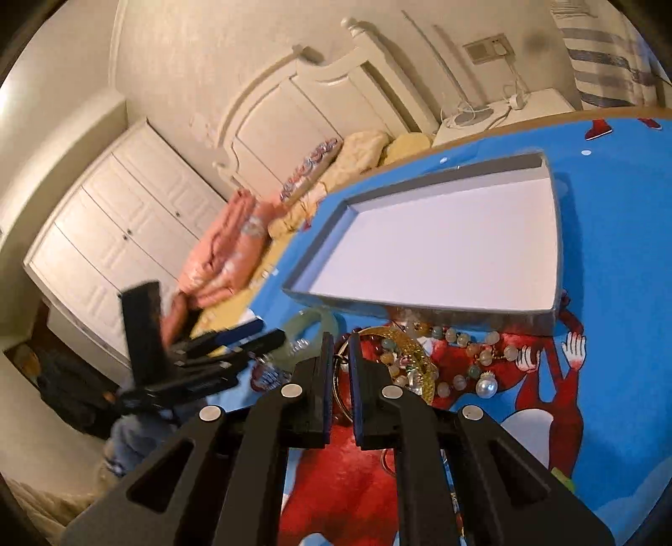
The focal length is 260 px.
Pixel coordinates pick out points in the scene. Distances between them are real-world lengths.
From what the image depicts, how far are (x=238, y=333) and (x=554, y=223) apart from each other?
1.101ft

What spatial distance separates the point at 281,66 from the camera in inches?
33.98

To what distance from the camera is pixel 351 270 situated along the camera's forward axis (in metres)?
0.305

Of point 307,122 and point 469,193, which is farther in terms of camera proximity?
point 307,122

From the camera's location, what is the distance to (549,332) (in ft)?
0.375

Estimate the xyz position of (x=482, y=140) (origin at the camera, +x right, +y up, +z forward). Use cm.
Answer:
(19.8, 18.8, 27.8)

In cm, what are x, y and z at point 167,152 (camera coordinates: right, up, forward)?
(-157.1, 115.6, 181.0)

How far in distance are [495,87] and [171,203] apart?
2400 mm

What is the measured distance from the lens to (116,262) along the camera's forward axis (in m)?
1.567

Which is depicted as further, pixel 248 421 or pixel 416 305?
pixel 416 305

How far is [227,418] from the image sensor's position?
65 mm

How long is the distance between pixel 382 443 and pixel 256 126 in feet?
5.199

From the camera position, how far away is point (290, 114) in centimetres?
111.5

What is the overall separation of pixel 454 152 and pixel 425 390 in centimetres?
31.7

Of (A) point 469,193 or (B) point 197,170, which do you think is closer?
(A) point 469,193

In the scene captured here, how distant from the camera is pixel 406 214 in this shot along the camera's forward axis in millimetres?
303

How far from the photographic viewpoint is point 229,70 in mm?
1007

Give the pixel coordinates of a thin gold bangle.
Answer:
[342, 401]
